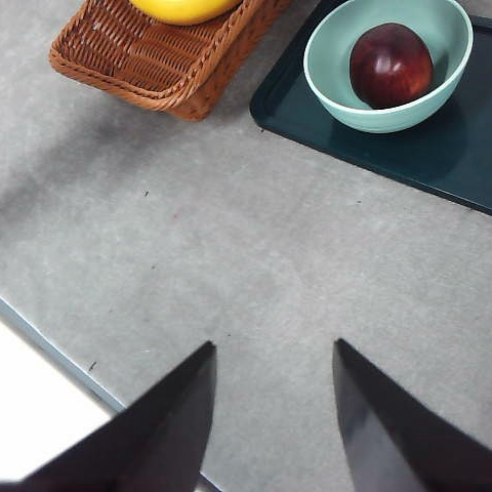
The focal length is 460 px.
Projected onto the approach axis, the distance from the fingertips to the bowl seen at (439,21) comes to 28.9 cm.
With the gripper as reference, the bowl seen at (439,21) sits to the right.
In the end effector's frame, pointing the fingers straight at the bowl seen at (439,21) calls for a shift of 12.7 cm to the right and 10.3 cm up.
